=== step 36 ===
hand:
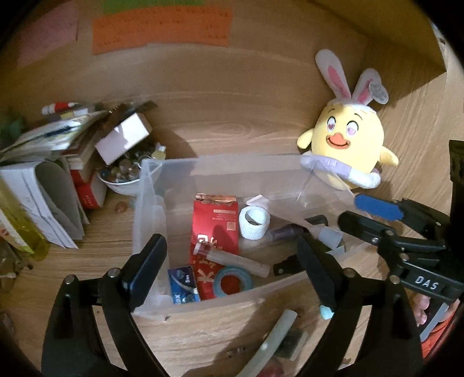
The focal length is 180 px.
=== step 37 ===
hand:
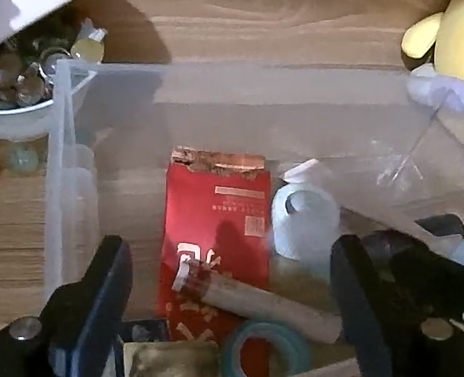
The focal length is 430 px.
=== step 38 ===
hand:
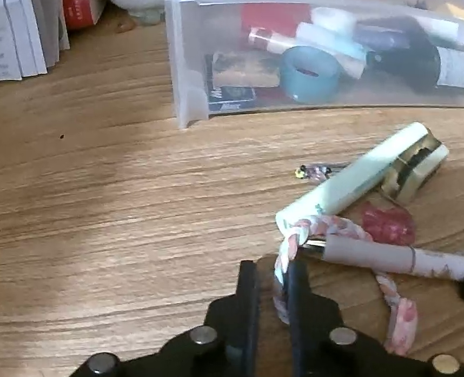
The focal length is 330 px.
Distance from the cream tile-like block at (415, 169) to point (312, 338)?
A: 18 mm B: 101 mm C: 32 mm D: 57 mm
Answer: B
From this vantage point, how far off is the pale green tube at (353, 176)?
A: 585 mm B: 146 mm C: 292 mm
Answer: B
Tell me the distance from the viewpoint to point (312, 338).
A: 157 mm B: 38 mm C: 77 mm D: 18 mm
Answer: C
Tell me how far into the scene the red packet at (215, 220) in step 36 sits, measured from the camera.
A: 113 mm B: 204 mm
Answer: B
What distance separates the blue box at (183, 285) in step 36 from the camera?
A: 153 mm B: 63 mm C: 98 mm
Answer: A
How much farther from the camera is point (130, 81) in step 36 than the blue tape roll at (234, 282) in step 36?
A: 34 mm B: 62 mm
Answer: A
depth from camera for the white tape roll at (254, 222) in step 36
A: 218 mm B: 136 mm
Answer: A
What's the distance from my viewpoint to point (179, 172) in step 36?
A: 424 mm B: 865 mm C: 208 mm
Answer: C
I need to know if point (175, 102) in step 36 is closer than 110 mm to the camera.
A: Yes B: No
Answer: B
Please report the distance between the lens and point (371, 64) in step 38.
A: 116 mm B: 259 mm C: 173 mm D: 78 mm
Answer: C
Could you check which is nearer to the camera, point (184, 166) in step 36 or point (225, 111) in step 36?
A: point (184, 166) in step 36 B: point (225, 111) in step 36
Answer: A
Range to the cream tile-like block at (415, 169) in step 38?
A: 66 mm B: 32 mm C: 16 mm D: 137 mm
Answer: D
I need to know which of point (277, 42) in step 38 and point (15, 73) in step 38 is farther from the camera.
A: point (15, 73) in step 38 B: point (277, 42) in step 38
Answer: A
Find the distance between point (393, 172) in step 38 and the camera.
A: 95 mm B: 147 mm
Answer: B
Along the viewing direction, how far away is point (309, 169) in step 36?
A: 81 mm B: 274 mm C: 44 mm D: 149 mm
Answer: B
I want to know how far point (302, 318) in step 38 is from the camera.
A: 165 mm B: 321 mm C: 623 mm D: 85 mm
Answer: D
